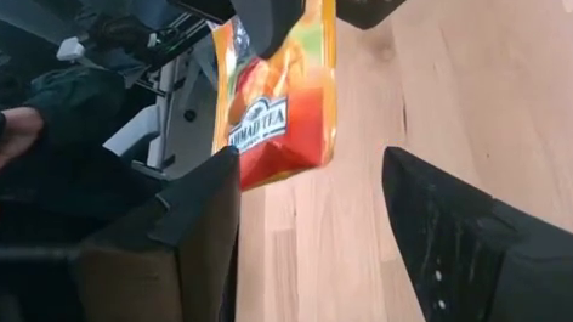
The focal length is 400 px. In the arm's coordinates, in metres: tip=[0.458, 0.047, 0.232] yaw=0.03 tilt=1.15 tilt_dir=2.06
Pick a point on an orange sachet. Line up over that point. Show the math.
Orange sachet: at (276, 108)
Spot straight below the gripper: (316, 170)
Offset right in the picture ~ -0.011 m
Offset up in the picture ~ 0.024 m
Picture right, in the arm's axes = (cos(yaw), sin(yaw)) = (cos(0.03), sin(0.03)) = (1.000, 0.030)
Picture up, in the arm's axes = (-sin(yaw), cos(yaw)) = (-0.030, 1.000)
Move = offset right * picture right + offset up * picture up = -0.011 * (1.000, 0.030) + 0.024 * (-0.030, 1.000) = (-0.012, 0.024) m
New position = tip + move = (0.458, 0.047) + (-0.012, 0.024) = (0.446, 0.071) m
Distance to move = sqrt((-0.012)**2 + 0.024**2) = 0.027 m
Already lined up (within 0.02 m)? 0.027 >= 0.02, so no
